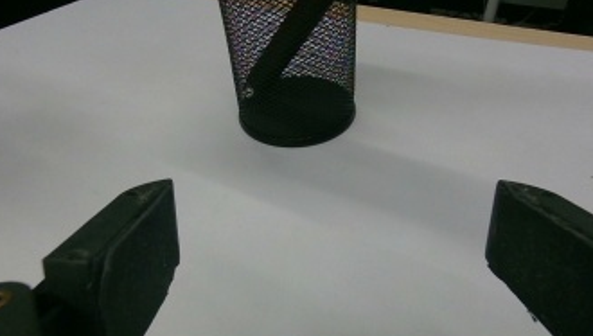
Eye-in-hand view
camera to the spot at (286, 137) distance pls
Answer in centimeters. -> The spot at (286, 137) sits about 24.9 centimeters away.
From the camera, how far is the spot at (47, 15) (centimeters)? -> Looks like 46.9 centimeters.
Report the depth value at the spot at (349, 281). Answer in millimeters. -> Approximately 176 millimeters.
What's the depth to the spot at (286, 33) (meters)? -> Roughly 0.203 meters from the viewpoint.
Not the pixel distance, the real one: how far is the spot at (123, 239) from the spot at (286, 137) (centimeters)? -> 18.3 centimeters
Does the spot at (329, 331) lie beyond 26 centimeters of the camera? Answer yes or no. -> No
